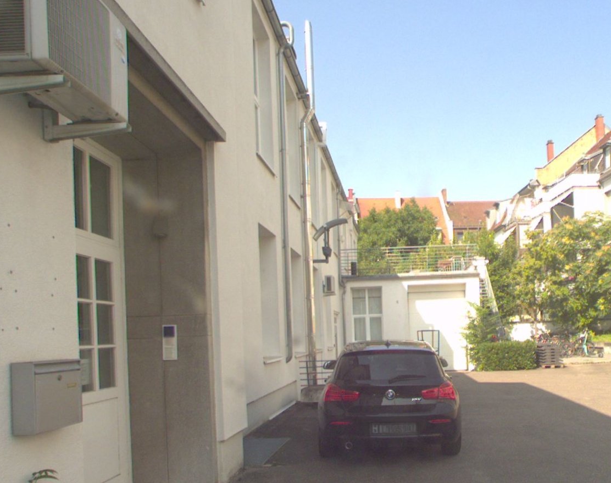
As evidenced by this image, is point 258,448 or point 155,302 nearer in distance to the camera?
point 155,302

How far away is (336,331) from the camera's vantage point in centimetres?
2130

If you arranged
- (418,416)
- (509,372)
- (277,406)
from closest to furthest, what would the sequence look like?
1. (418,416)
2. (277,406)
3. (509,372)

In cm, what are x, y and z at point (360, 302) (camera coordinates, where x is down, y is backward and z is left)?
(256, -2260, -239)

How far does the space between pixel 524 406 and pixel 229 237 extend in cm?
666

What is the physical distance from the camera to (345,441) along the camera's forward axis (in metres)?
5.73

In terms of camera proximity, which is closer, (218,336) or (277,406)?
(218,336)

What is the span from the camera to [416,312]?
873 inches

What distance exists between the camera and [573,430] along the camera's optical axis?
7061mm

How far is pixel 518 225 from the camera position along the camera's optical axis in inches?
1835

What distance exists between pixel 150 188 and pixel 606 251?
25.7 meters

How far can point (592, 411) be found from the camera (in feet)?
28.4

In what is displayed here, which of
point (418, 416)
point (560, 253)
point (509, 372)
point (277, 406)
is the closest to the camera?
point (418, 416)

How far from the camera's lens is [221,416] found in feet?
17.6

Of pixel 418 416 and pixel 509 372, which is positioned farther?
pixel 509 372

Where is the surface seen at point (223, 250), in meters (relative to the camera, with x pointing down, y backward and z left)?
(0.12, -5.76, 0.82)

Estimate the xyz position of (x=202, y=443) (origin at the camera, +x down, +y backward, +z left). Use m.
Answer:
(1.95, -5.16, 1.00)

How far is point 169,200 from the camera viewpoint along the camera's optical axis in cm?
559

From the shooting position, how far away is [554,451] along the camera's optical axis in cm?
592

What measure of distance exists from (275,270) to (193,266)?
17.9ft

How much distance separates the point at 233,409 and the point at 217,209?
2054 mm

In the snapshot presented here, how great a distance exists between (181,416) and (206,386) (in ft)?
1.22

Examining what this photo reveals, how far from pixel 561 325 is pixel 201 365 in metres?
30.7
